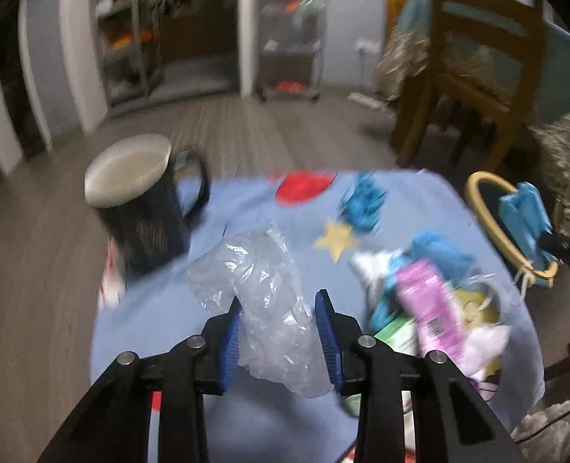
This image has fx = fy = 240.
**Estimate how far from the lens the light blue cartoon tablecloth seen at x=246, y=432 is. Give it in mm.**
roughly 133 mm

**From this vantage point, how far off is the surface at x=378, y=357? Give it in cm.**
roughly 6.3 cm

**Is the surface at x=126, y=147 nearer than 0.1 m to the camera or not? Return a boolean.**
false

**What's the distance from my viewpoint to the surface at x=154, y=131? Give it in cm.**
roughly 97.8 cm

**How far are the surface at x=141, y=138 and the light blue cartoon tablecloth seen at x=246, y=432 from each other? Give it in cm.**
roughly 120.5 cm

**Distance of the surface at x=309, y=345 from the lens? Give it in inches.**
roughly 4.3 in

